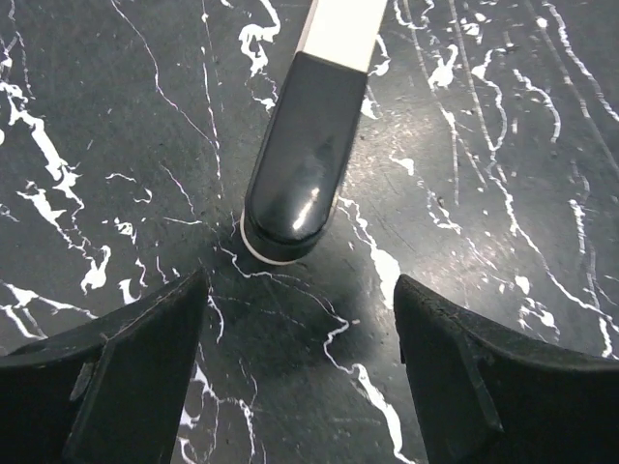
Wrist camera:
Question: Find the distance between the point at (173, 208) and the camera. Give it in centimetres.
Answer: In camera coordinates, the point at (173, 208) has a depth of 17.6 centimetres.

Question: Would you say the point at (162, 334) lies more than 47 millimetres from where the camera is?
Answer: Yes

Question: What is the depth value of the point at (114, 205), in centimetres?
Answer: The range from the camera to the point at (114, 205) is 17.5 centimetres.

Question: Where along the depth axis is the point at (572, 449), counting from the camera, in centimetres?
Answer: The point at (572, 449) appears at a camera distance of 5.4 centimetres.

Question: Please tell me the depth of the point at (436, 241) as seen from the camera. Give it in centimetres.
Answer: In camera coordinates, the point at (436, 241) has a depth of 18.3 centimetres.

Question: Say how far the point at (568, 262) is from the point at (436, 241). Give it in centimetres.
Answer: Between the point at (568, 262) and the point at (436, 241), the distance is 6.8 centimetres.

